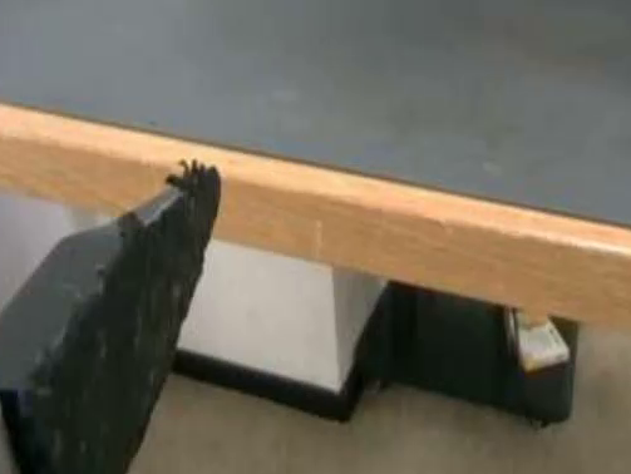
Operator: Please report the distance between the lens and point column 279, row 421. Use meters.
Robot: 1.321 m
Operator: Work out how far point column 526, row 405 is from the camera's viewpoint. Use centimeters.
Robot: 119.0 cm
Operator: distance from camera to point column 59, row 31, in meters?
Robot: 0.428 m
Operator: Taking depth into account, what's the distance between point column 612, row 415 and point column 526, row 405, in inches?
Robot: 7.5 in
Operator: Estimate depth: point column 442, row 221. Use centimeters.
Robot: 23.4 cm
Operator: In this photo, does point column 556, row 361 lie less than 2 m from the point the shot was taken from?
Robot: Yes
